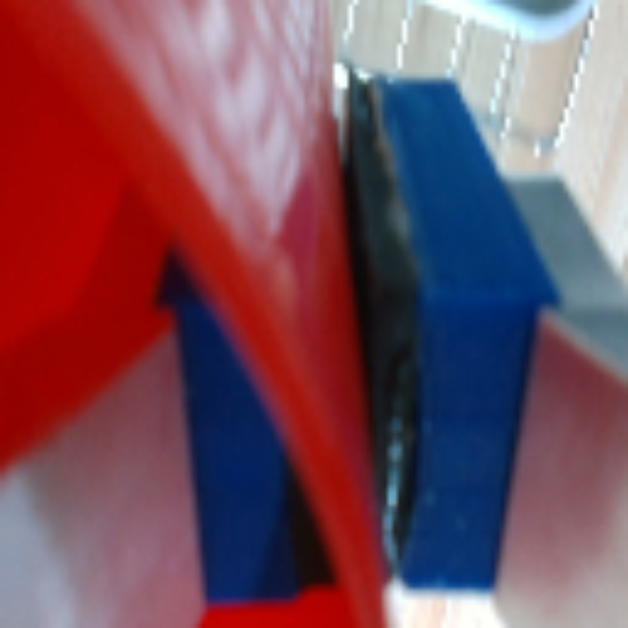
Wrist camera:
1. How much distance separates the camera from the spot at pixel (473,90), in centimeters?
Approximately 34.7 cm.
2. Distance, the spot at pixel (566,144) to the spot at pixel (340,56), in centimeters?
Looks like 14.4 cm.
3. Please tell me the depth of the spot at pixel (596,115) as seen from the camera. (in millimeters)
It's 363 mm away.
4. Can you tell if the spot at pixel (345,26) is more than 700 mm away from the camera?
No
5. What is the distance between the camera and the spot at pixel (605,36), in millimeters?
It's roughly 349 mm from the lens.
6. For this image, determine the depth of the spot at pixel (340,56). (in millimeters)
It's 329 mm away.
